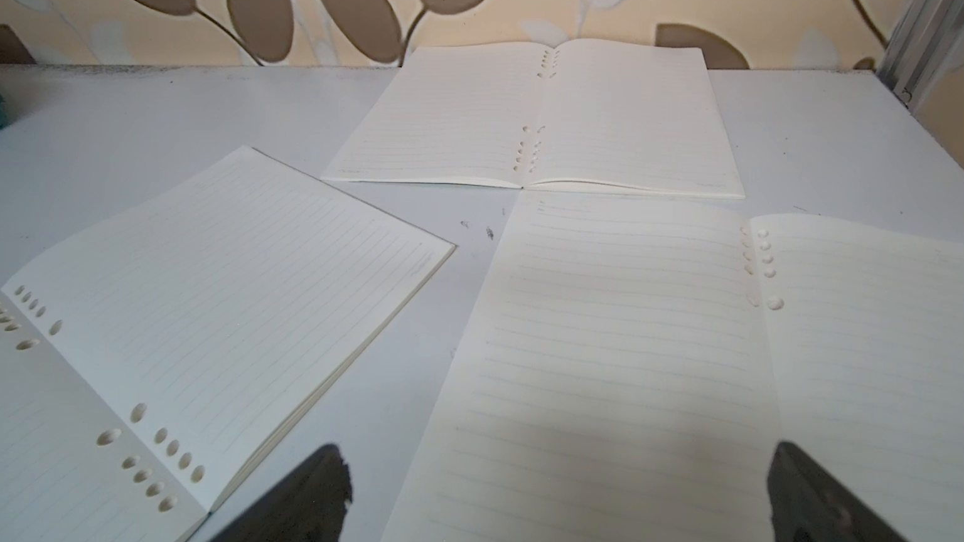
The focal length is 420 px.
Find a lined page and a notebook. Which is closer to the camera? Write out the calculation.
Lined page: pixel (585, 494), depth ~ 16.6 cm
Notebook: pixel (585, 115), depth ~ 35.6 cm
Depths: 16.6 < 35.6
Closer to the camera: lined page
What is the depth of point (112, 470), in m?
0.179
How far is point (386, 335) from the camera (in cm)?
21.9
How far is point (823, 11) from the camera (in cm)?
41.8
